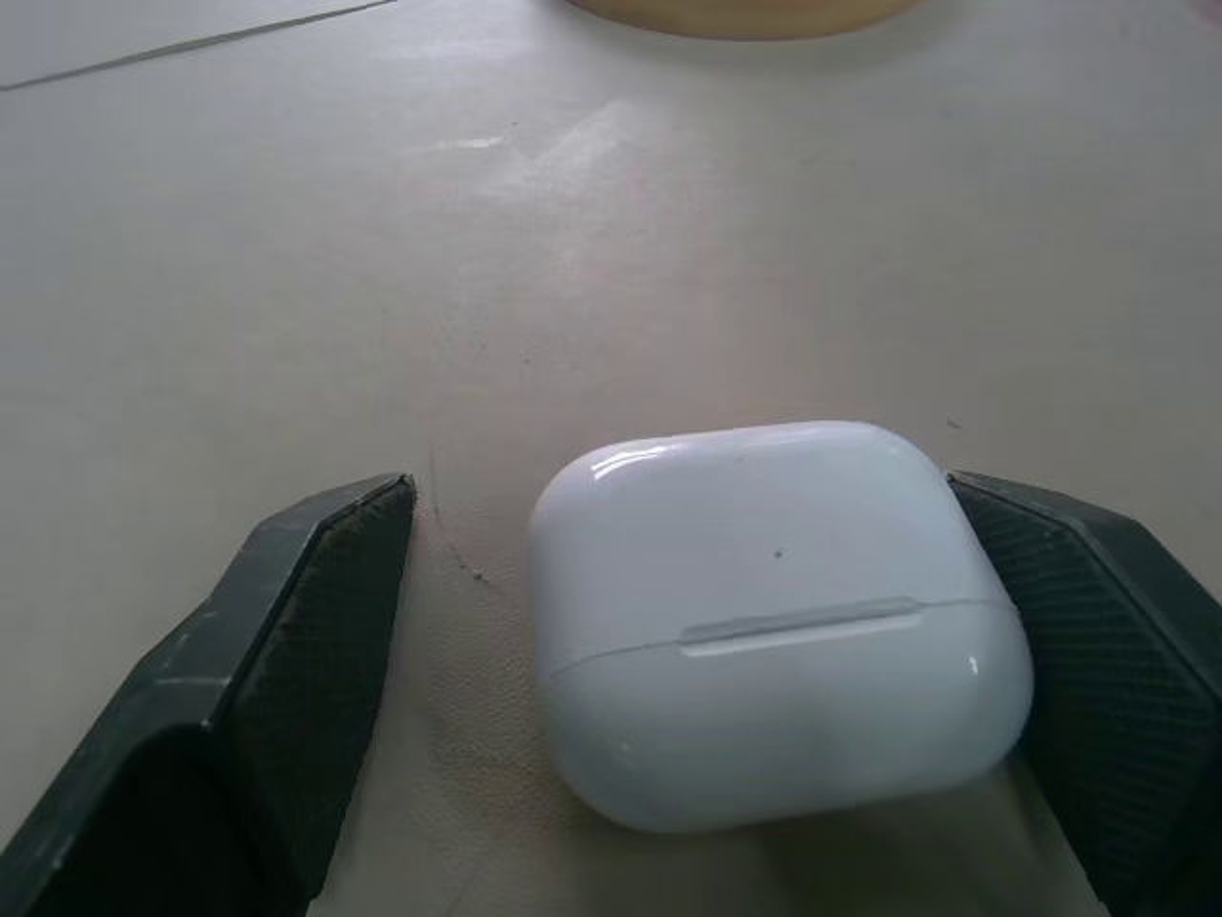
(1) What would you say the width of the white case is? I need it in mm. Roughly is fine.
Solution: 50mm
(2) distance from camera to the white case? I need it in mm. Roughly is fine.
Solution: 76mm
